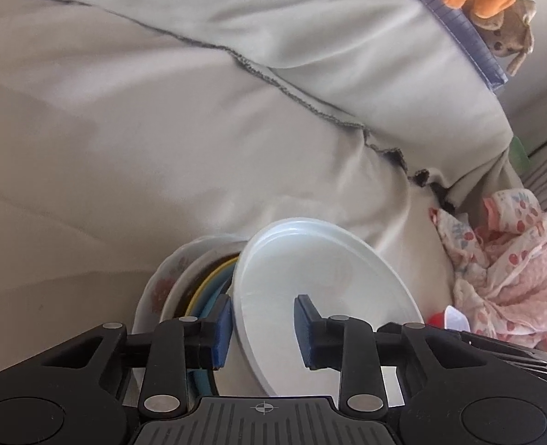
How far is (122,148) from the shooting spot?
0.293 m

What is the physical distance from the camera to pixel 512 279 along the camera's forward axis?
0.588 meters

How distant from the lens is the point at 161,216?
0.292m

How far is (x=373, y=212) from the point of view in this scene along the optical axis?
519 mm

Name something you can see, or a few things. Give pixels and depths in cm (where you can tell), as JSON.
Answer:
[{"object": "sofa cover", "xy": [77, 174], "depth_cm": 25.5}, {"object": "white bowl", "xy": [326, 280]}]

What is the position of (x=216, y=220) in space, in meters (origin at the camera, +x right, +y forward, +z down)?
(-0.055, 0.328, -0.002)

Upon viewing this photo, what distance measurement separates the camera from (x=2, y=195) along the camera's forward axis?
206 mm

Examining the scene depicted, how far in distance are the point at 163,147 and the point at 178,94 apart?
86 mm

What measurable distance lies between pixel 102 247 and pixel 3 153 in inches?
4.76

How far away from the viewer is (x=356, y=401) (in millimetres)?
62

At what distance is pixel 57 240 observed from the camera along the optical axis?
0.225 m

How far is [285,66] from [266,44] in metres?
0.055

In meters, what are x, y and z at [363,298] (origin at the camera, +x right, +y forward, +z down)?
(0.055, 0.200, 0.046)

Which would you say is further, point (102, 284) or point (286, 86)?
point (286, 86)

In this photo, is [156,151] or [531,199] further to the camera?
[531,199]

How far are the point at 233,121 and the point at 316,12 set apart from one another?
9.10 inches

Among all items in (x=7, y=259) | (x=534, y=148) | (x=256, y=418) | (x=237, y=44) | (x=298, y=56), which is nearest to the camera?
(x=256, y=418)

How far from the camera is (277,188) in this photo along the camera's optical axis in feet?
1.324
